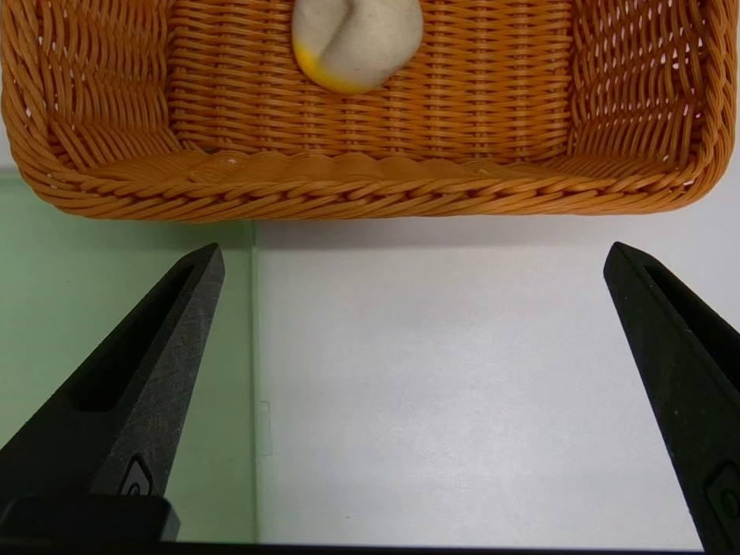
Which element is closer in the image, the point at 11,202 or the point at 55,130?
the point at 55,130

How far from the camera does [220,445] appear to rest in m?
0.279

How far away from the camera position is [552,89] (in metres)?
0.279

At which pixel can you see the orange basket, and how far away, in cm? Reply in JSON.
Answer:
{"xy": [365, 189], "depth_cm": 19.5}

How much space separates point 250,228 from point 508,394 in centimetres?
17.7

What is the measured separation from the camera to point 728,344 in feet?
0.273

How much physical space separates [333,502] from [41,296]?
20.0cm

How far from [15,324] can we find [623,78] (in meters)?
0.347

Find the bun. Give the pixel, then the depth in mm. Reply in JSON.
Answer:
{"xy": [358, 38], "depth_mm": 239}

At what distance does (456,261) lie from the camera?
11.52 inches

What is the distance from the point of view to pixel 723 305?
302mm

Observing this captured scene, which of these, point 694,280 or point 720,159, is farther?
point 694,280

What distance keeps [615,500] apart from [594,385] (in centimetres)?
6.9

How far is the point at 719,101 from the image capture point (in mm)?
204

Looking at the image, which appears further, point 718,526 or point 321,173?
point 321,173

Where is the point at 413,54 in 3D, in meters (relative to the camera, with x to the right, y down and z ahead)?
(0.022, -0.113, 0.253)

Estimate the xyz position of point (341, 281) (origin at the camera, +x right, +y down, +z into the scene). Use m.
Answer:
(-0.016, 0.003, 0.288)

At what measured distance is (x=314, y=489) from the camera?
28.3 centimetres

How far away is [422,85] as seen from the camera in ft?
0.907
